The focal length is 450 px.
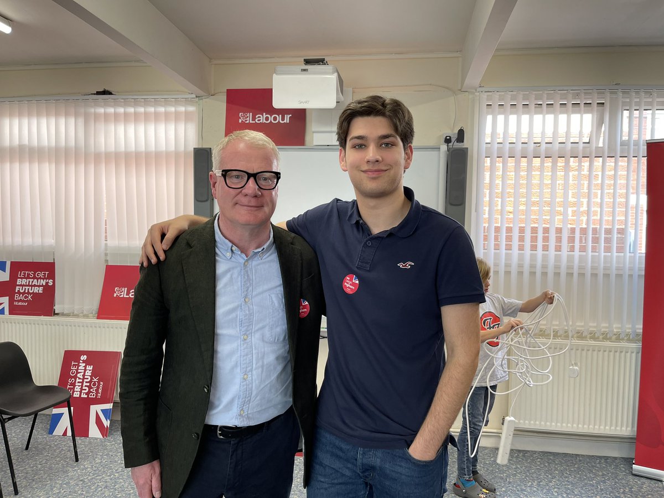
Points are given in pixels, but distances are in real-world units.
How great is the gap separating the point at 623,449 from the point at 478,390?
177cm

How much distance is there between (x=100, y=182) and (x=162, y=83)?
102cm

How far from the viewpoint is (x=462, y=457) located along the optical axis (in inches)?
111

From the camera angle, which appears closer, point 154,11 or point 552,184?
point 154,11

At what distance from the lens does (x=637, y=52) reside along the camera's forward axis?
346 centimetres

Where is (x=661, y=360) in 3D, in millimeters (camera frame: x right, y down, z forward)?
(2251, 762, 3104)

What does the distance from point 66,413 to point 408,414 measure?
136 inches

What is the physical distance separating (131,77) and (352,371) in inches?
146

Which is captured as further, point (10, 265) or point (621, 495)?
point (10, 265)

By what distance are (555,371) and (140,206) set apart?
367 cm

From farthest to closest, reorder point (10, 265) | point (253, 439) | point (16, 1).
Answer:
point (10, 265) > point (16, 1) > point (253, 439)

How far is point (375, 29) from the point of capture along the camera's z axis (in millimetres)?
3254

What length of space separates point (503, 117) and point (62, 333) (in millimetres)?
4190

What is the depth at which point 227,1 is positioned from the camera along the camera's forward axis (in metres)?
2.87

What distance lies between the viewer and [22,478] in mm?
2992

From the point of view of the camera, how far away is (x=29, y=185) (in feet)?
13.5

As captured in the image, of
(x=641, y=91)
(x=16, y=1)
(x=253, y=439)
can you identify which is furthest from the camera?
(x=641, y=91)

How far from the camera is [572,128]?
354cm

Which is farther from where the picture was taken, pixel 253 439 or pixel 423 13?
pixel 423 13

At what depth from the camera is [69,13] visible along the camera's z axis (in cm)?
299

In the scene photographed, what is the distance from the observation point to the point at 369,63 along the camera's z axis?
12.2 ft

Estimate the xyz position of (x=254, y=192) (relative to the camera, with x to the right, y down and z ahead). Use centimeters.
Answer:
(-24, -17, 138)

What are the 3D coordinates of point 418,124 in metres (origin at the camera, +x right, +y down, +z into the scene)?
(0.70, -1.02, 3.70)
